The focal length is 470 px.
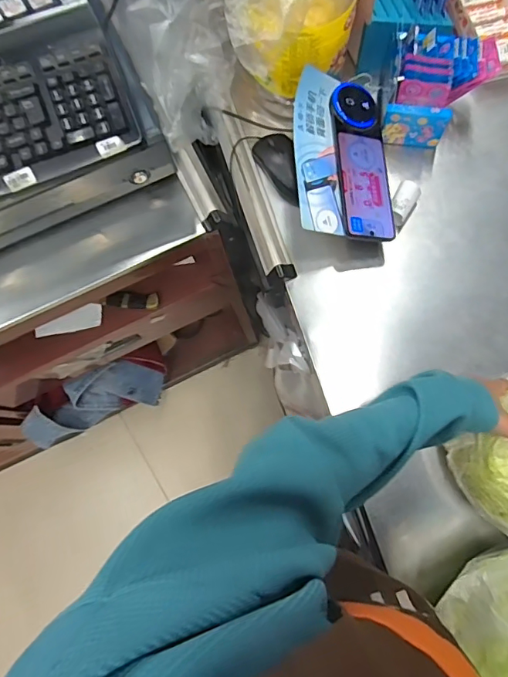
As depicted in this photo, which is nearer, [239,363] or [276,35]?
[276,35]

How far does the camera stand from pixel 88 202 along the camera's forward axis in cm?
67.9

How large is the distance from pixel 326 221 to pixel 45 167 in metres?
0.346

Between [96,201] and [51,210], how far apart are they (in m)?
0.059

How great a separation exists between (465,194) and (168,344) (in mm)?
959

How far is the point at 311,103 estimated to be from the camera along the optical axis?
627 mm

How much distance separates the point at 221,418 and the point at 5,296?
2.788 ft

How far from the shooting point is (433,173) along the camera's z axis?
2.243 ft

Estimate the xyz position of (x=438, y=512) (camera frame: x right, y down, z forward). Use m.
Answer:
(0.251, 0.233, 0.623)

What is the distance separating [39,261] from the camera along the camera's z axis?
768 millimetres

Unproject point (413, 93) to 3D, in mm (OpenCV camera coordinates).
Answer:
(216, -332, 608)

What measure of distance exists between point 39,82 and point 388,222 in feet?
1.516

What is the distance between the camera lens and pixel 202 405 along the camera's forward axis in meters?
1.491

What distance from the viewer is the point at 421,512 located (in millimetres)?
606

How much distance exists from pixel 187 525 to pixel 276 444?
0.097 m

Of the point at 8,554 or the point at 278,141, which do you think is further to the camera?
the point at 8,554

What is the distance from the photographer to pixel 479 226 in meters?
0.662

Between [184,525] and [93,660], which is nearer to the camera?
[93,660]

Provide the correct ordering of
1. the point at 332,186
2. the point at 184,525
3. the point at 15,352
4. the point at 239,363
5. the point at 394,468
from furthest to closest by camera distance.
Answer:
the point at 239,363 > the point at 15,352 > the point at 332,186 > the point at 394,468 > the point at 184,525

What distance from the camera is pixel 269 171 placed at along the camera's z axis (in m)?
0.684

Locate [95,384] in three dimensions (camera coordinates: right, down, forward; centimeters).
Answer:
(-35.6, 10.3, 111.7)

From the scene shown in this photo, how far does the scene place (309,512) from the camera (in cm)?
33.3

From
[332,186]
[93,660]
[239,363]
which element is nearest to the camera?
[93,660]
